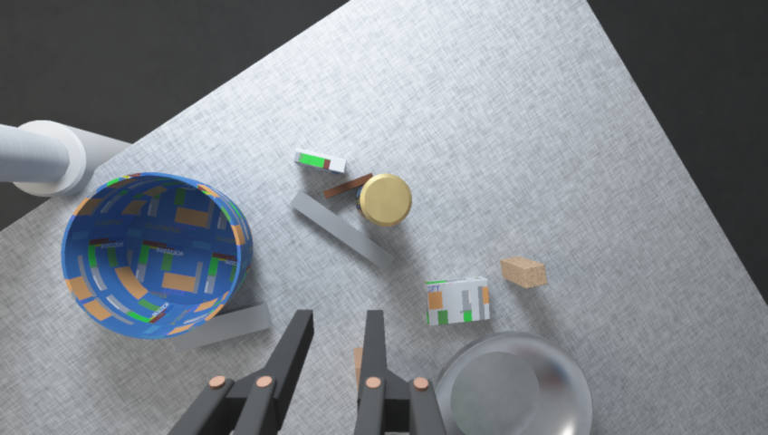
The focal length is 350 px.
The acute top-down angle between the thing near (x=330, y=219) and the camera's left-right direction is 36 degrees.
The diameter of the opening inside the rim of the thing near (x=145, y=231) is 0.169 m.
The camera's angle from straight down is 7 degrees.
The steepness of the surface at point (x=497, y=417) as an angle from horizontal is 0 degrees.
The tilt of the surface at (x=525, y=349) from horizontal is 32 degrees.
